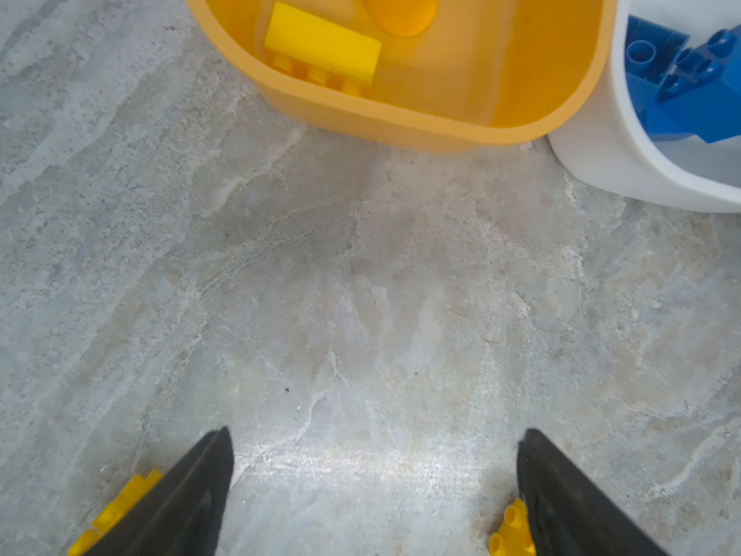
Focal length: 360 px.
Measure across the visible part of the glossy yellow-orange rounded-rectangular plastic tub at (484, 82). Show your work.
Real size: about 15.0 cm
Edges: (205, 32), (611, 32)
Apparent size = 611 - 205 = 406 px
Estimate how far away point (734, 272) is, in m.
0.23
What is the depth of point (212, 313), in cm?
18.0
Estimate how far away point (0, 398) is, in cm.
16.5
